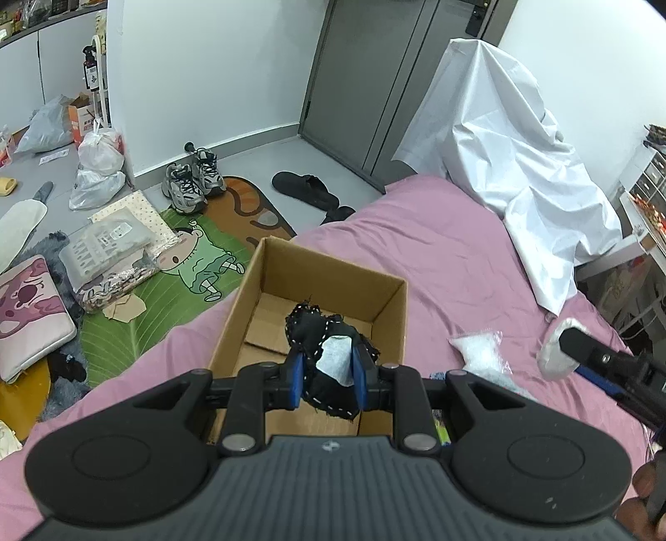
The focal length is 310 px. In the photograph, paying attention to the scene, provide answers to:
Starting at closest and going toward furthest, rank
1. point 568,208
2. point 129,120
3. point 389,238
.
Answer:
point 389,238 < point 568,208 < point 129,120

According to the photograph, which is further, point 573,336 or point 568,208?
point 568,208

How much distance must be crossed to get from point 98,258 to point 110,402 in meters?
0.68

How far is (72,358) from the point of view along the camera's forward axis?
0.57 meters

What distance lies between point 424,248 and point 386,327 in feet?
0.71

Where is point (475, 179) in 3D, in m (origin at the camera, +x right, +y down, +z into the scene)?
(0.316, -0.213, 0.595)

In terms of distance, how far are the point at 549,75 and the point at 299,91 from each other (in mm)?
1107

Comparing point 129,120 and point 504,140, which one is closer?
point 504,140

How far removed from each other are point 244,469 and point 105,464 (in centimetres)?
3.0

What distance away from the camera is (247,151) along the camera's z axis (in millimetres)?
1327

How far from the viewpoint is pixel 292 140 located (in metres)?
1.47

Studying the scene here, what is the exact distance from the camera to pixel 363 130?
126.1 centimetres

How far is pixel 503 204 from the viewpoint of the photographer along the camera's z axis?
0.59 meters

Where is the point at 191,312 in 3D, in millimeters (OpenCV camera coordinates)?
(-376, 96, 782)

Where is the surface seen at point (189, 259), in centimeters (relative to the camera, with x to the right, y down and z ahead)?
(-43.0, -5.4, 88.1)

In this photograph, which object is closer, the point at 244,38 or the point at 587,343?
the point at 587,343

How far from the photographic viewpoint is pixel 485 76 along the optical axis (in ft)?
1.78

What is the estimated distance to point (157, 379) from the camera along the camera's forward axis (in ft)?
0.88

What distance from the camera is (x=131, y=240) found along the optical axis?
0.79 metres

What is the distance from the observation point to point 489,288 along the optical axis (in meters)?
0.46

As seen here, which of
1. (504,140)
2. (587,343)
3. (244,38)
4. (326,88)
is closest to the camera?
(587,343)

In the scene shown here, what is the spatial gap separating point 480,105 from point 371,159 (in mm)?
764

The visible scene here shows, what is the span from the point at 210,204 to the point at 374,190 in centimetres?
71.5
